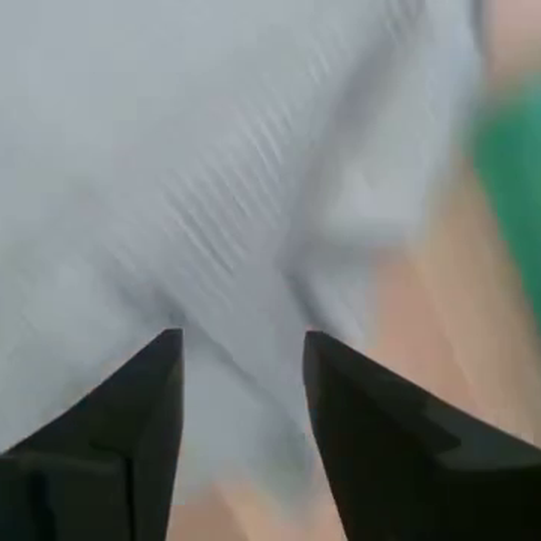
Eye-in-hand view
Must the end effector translate rightward to align with the light grey towel at (113, 170)? No
how far till the fingertips are even with the light grey towel at (113, 170)
Use inches. A rough figure will do. 5 in
How should the TCP move vertically in its camera image, up or down, to point straight at the light grey towel at (113, 170)? Up
